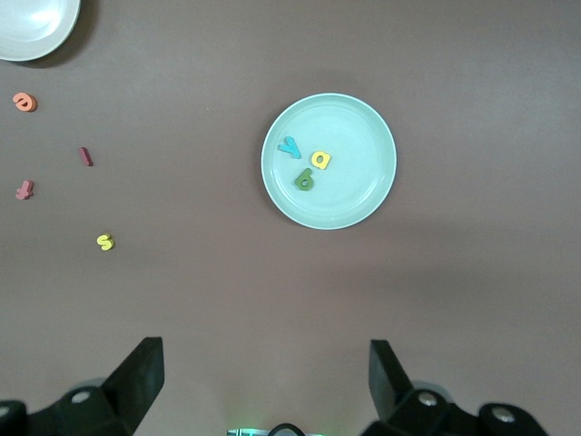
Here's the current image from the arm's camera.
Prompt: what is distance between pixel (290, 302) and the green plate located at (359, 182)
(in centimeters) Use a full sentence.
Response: The actual distance between pixel (290, 302) and the green plate located at (359, 182) is close to 23.2 cm.

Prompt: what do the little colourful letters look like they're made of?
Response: Plastic, by the look of it

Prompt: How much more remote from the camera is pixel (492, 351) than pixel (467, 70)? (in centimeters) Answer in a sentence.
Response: The distance from the camera to pixel (492, 351) minus the distance to pixel (467, 70) comes out to 11.4 cm.

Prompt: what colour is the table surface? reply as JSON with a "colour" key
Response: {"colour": "grey"}

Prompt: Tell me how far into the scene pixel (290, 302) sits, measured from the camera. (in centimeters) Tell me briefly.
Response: Looking through the camera, pixel (290, 302) is about 59.7 cm away.

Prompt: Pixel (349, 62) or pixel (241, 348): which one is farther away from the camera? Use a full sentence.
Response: Of pixel (349, 62) and pixel (241, 348), the one sitting further away is pixel (241, 348).

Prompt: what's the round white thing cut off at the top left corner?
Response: It looks like a white plate.

